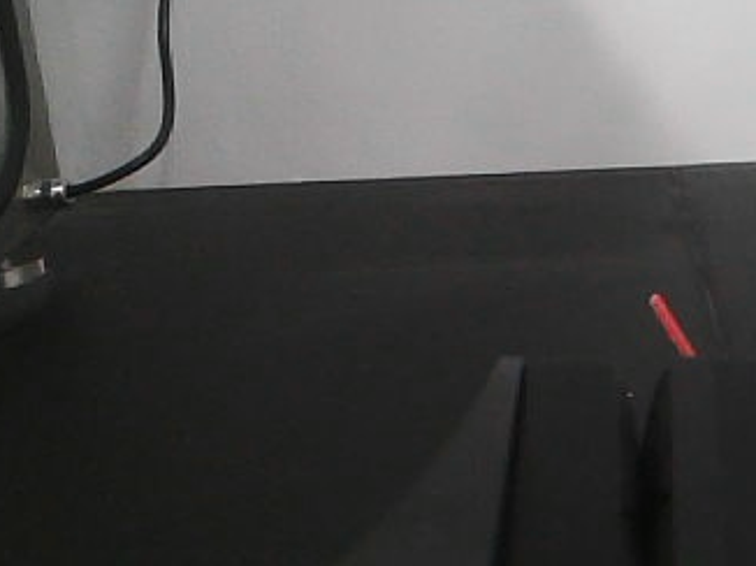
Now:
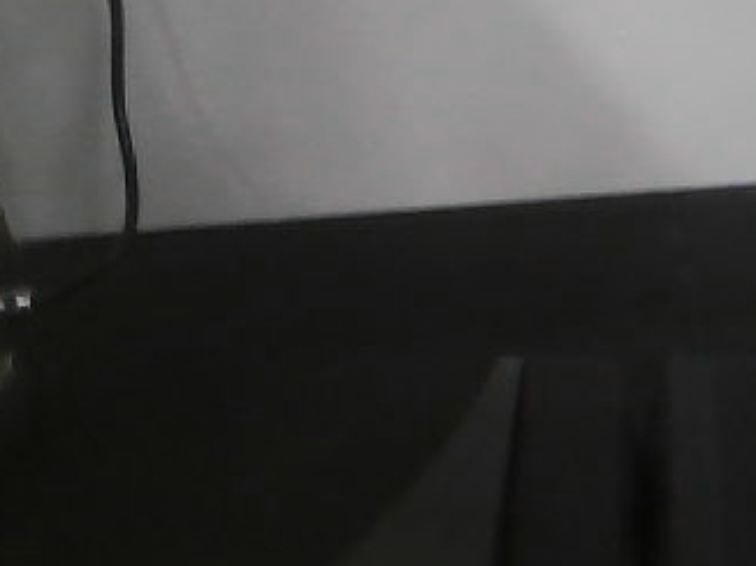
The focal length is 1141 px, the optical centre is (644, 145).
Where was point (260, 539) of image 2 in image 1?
[268, 374]
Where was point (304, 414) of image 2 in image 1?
[316, 298]
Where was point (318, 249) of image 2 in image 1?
[336, 198]
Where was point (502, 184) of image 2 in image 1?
[513, 152]
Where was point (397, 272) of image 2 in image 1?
[410, 213]
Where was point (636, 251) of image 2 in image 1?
[640, 200]
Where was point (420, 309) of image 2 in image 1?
[431, 235]
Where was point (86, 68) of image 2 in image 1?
[135, 17]
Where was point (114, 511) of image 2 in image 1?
[128, 357]
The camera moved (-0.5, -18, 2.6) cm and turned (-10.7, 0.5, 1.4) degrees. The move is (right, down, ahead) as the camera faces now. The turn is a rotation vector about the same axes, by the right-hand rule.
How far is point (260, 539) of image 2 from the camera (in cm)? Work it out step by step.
In image 1: (268, 374)
Lens distortion: small
With the camera's turn undone = (268, 374) rotated by (10.7, -0.5, -1.4) degrees = (268, 167)
Disparity in y = 167 − 539 = -372 px
Pixels from centre = 167 − 145 = 22 px
Depth = (focal length × move down − pixels from centre × move ahead) / disparity = (1141 × (-18) − 22 × 2.6) / (-372) = (-20538 − 57.2) / (-372) = -20595.2 / (-372) = 55.4 cm
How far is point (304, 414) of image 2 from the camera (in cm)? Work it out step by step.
In image 1: (316, 298)
Lens distortion: small
With the camera's turn undone = (316, 298) rotated by (10.7, -0.5, -1.4) degrees = (309, 92)
Disparity in y = 92 − 414 = -322 px
Pixels from centre = 92 − 145 = -53 px
Depth = (focal length × move down − pixels from centre × move ahead) / disparity = (1141 × (-18) − (-53) × 2.6) / (-322) = (-20538 − (-137.8)) / (-322) = -20400.2 / (-322) = 63.4 cm
